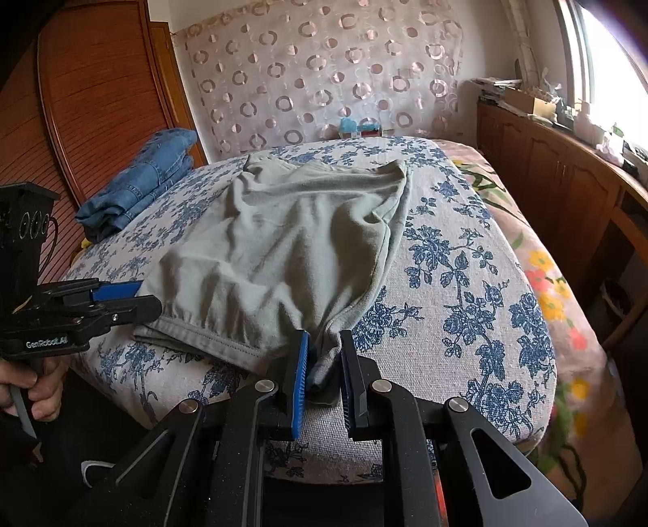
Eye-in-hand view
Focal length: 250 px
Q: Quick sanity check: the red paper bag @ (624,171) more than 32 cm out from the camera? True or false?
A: I don't see any red paper bag in this image.
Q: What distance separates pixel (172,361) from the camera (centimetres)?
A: Somewhere near 14.3 cm.
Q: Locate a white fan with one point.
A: This photo doesn't show any white fan.
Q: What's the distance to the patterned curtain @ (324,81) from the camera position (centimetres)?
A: About 153.4 cm from the camera.
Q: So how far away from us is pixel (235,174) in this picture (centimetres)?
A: Its depth is about 39.3 cm.
